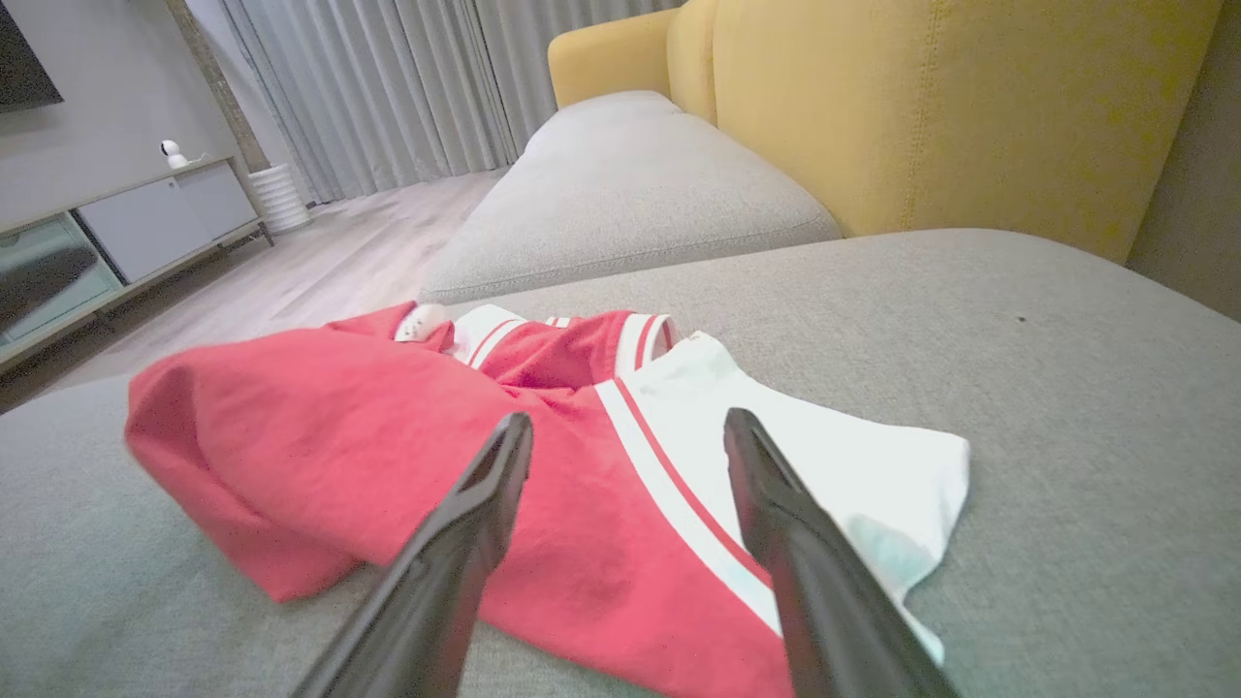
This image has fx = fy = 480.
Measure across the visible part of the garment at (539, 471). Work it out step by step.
Actual size ≈ 13.9 cm
Edge pixels: (502, 629), (577, 318)
Size in the image = sqrt((577 - 502)^2 + (629 - 318)^2) = 320 px
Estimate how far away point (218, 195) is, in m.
2.303
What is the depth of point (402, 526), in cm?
16.7
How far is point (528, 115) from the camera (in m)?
3.205
